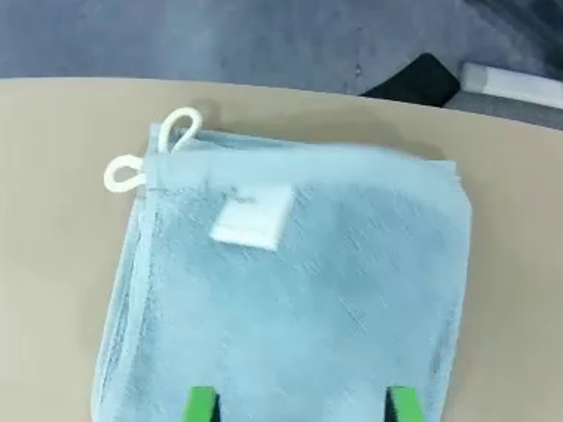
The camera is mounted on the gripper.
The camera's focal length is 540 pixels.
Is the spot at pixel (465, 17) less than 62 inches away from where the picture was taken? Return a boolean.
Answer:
True
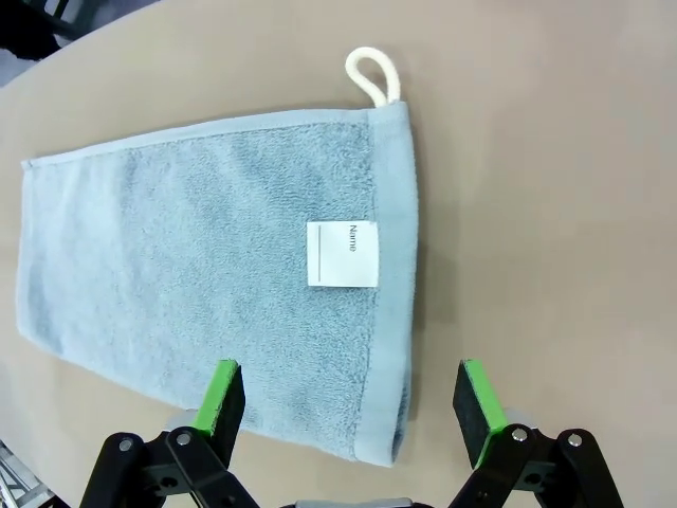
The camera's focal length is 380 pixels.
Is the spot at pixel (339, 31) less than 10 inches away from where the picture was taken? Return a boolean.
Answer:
True
